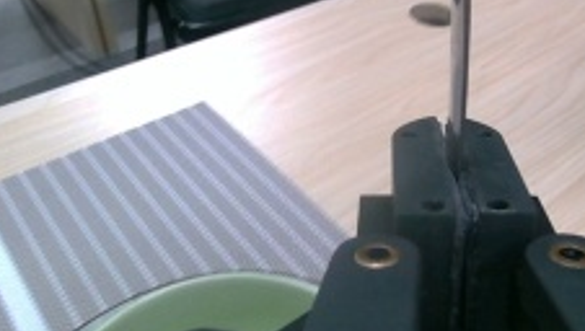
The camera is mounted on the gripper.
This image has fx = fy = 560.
| distant one of the spot at pixel column 454, row 182, the spot at pixel column 143, row 71 | The spot at pixel column 143, row 71 |
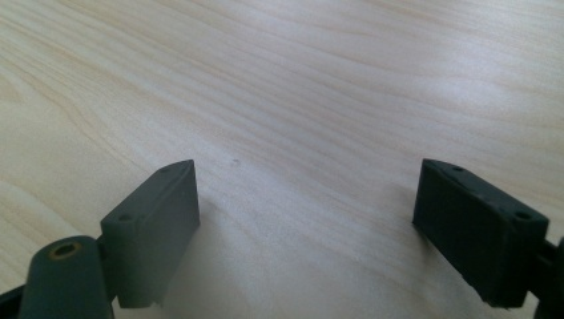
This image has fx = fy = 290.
| distant one of the spot at pixel column 512, row 234, the spot at pixel column 252, row 65 | The spot at pixel column 252, row 65 |
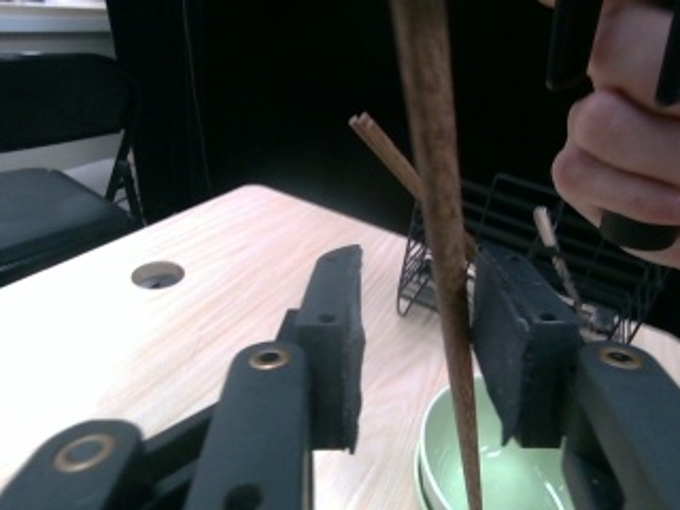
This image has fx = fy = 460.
| distant one of the spot at pixel column 319, row 409, the spot at pixel column 105, row 353 | The spot at pixel column 105, row 353 |
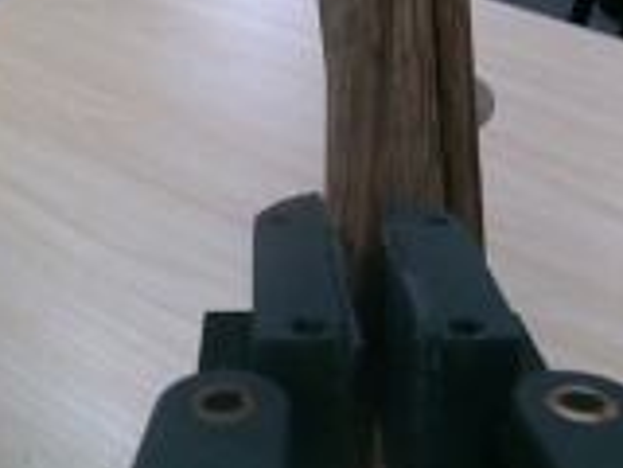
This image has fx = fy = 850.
| distant one of the spot at pixel column 570, row 220, the spot at pixel column 142, row 415 | The spot at pixel column 570, row 220 |
